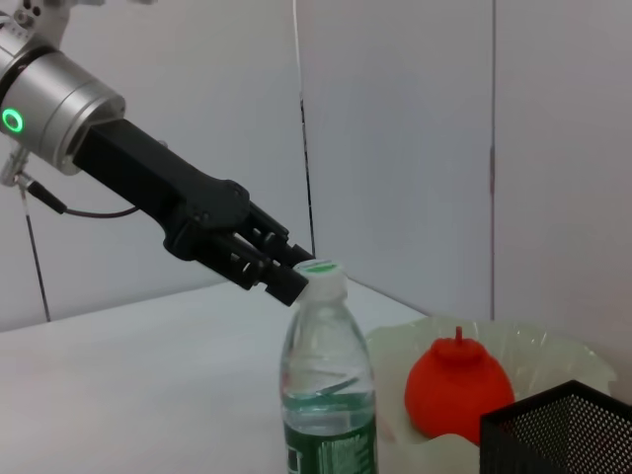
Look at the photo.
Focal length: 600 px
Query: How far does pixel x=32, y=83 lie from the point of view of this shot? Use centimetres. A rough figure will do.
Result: 33 cm.
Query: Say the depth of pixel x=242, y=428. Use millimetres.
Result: 521 mm.
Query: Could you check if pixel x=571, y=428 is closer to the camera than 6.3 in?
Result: No.
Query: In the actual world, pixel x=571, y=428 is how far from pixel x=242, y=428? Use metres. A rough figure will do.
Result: 0.28 m.
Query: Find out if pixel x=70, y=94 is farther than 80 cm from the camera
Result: No.
